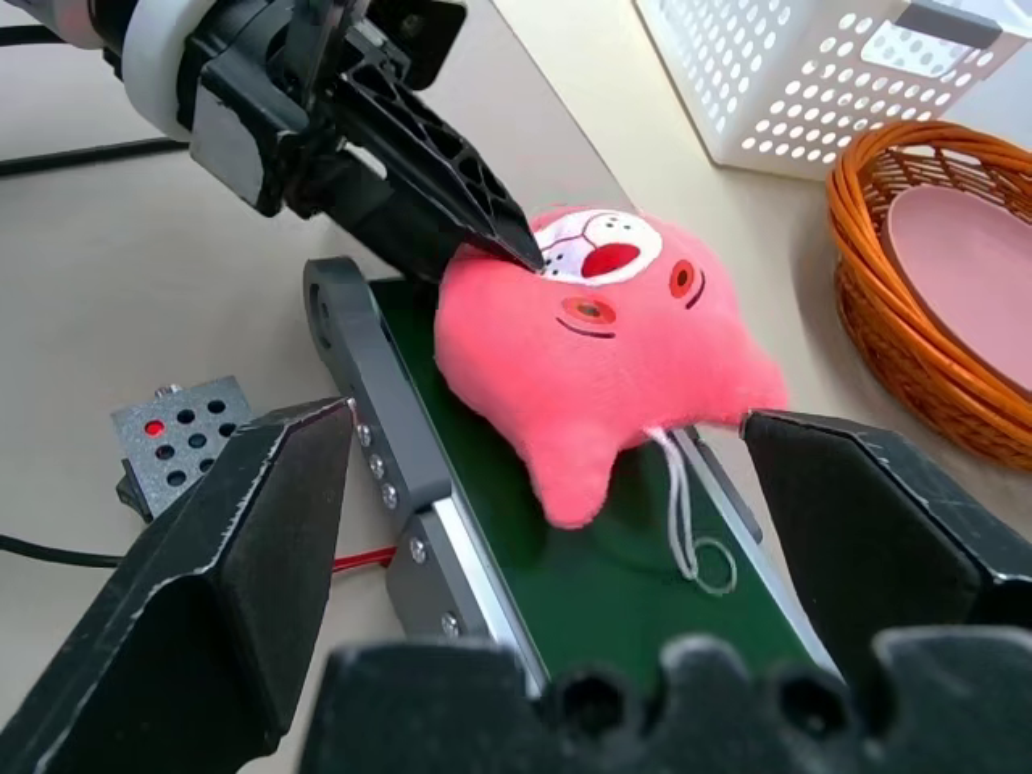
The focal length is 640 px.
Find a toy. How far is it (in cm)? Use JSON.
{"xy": [595, 337], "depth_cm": 17.7}
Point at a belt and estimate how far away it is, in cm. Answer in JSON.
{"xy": [595, 565], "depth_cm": 18.2}
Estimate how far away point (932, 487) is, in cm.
6.7
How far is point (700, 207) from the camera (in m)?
0.403
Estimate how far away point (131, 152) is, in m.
0.286
